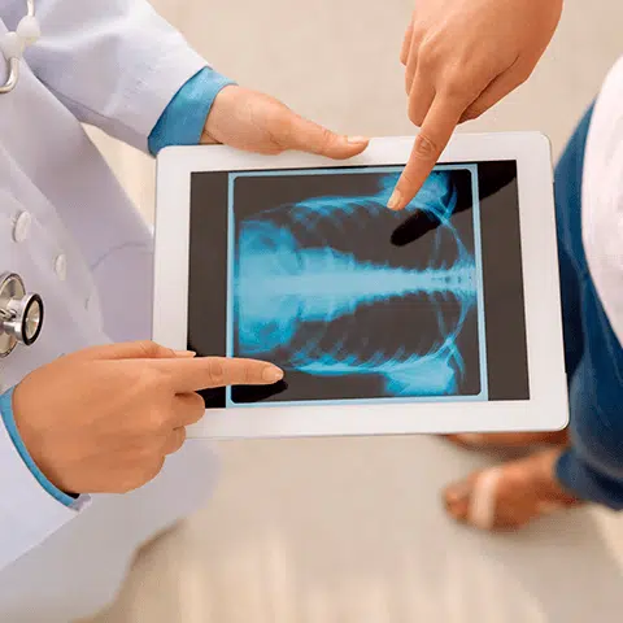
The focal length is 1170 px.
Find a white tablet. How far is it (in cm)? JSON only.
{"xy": [367, 286], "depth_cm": 68.9}
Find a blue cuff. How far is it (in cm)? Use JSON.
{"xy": [187, 112], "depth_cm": 74.0}
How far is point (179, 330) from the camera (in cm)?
68.1
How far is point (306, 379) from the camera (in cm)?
67.5
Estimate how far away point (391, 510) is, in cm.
109.6
